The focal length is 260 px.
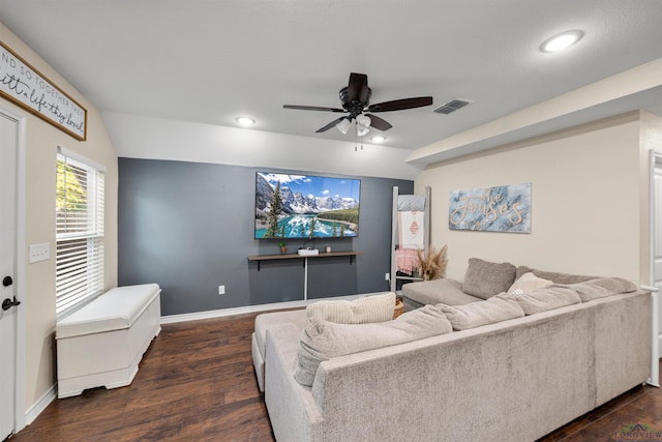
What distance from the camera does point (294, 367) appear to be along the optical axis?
1424 mm

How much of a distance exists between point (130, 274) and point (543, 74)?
487 cm

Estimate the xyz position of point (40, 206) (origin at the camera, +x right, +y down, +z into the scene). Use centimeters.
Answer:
(-217, -11, 197)

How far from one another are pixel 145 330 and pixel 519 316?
3.29 meters

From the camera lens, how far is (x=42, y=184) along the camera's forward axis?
1.99 m

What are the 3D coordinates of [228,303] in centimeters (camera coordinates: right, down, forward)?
(-151, 122, 387)

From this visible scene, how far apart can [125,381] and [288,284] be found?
2272 millimetres

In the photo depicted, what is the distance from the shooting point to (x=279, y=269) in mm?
4176

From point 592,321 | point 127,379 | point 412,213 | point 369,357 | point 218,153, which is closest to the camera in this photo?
point 369,357

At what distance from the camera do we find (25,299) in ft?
5.94

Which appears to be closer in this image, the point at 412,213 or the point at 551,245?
the point at 551,245

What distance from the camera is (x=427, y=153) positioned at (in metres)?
4.12

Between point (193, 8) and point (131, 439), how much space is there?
2.66 meters

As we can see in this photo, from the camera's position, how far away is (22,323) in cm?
177

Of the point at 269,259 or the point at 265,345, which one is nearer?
the point at 265,345

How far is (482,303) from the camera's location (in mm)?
1684

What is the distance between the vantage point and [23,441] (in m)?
1.69

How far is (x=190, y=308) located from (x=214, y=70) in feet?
10.1

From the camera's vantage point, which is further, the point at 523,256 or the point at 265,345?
the point at 523,256

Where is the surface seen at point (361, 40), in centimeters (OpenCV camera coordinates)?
(20, -117, 171)

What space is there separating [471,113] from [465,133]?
0.64 m

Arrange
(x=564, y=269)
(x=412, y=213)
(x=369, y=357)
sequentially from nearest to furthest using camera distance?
(x=369, y=357)
(x=564, y=269)
(x=412, y=213)

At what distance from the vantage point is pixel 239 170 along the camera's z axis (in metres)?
3.90
